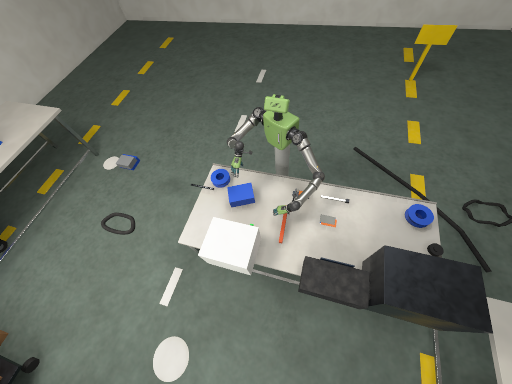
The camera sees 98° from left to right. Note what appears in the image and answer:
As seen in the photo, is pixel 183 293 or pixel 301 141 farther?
pixel 183 293

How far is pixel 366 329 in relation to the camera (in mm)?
2165

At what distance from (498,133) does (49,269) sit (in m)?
6.229

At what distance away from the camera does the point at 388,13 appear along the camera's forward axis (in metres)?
4.570

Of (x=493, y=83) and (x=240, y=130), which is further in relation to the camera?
(x=493, y=83)

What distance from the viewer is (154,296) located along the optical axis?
2.507m

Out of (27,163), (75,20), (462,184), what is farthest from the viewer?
(75,20)

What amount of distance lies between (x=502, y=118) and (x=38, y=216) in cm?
667.4

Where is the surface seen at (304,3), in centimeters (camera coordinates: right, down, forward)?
(103.9, -403.9, 480.8)

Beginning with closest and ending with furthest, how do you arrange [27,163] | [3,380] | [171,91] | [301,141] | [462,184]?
1. [301,141]
2. [3,380]
3. [462,184]
4. [27,163]
5. [171,91]

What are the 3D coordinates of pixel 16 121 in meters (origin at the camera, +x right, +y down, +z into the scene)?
(-3.130, -0.922, 2.933)

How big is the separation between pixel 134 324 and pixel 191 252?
2.985 ft

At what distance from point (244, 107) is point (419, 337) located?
3.797 m

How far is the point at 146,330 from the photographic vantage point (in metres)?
2.346

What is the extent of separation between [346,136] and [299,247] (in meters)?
2.291

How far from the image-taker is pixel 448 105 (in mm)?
3489

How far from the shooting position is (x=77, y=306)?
2.535 meters

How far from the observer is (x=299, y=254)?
5.730 ft

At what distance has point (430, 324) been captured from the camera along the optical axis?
1.319 m

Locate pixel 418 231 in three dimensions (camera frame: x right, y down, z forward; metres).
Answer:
(1.263, 0.307, 1.745)

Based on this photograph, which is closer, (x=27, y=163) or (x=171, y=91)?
(x=27, y=163)

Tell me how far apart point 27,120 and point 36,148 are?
1347mm

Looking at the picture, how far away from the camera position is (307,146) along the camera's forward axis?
1.784 meters
